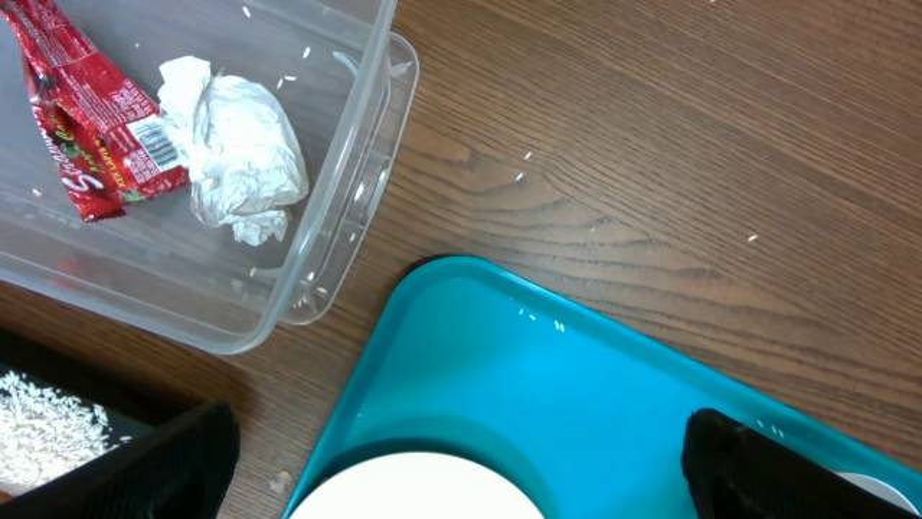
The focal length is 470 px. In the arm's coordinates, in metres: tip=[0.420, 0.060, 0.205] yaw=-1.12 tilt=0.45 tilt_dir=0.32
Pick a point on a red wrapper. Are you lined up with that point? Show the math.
Red wrapper: pixel (97, 114)
Going straight down, the gripper lands at: (440, 309)
Offset right in the image ≈ -0.180 m
Offset up in the image ≈ 0.106 m
Image right, in the arm's axes = (cos(yaw), sin(yaw)) = (cos(-1.12), sin(-1.12)) = (0.436, -0.900)
Image up, in the arm's axes = (-sin(yaw), cos(yaw)) = (0.900, 0.436)
Move = offset right × image right + offset up × image up = -0.180 × (0.436, -0.900) + 0.106 × (0.900, 0.436) = (0.017, 0.208) m
New position = tip + move = (0.420, 0.060) + (0.017, 0.208) = (0.437, 0.268) m
Length of the move = √(0.017² + 0.208²) = 0.209 m
Lined up (within 0.02 m)? 0.209 ≥ 0.02, so no
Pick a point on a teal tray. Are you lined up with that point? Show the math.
Teal tray: pixel (504, 379)
Going straight down, the gripper lands at: (440, 309)
Offset right in the image ≈ 0.042 m
Offset up in the image ≈ -0.046 m
Image right, in the arm's axes = (cos(yaw), sin(yaw)) = (cos(-1.12), sin(-1.12)) = (0.436, -0.900)
Image up, in the arm's axes = (-sin(yaw), cos(yaw)) = (0.900, 0.436)
Move = offset right × image right + offset up × image up = 0.042 × (0.436, -0.900) + (-0.046) × (0.900, 0.436) = (-0.023, -0.058) m
New position = tip + move = (0.420, 0.060) + (-0.023, -0.058) = (0.397, 0.002) m
Length of the move = √((-0.023)² + (-0.058)²) = 0.062 m
Lined up (within 0.02 m)? 0.062 ≥ 0.02, so no
